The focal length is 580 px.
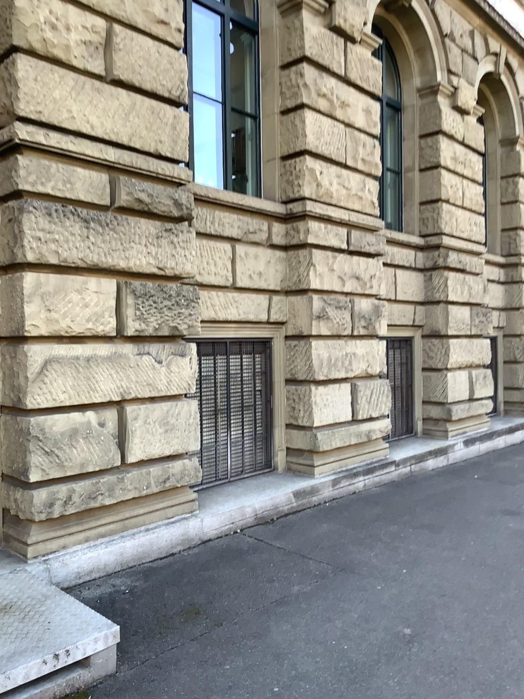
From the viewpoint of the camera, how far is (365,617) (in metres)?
3.52

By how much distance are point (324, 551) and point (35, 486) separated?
2.24 m

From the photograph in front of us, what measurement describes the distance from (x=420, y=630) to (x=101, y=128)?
13.6 feet

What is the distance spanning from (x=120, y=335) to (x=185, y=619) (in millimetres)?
2103

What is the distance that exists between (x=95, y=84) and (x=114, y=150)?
501 millimetres

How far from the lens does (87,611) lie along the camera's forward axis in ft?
10.2

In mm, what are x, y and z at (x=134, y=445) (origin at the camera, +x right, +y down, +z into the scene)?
(-1016, 825, 4621)

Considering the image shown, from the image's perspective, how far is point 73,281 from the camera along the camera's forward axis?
4238 millimetres

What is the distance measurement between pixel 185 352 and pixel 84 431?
1112mm

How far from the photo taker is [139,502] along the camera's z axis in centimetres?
462

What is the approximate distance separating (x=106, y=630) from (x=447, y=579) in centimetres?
238

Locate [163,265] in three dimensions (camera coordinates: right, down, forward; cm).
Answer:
(-82, -65, 487)

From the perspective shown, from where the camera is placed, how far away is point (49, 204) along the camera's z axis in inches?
164

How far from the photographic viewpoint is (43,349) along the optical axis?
4.10 metres

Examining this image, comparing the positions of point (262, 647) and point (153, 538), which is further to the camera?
point (153, 538)

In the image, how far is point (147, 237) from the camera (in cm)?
476

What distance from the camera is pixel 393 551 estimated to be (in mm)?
4543

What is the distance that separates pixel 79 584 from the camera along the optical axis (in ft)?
13.0

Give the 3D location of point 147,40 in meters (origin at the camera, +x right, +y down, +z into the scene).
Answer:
(-0.95, -2.52, 4.85)
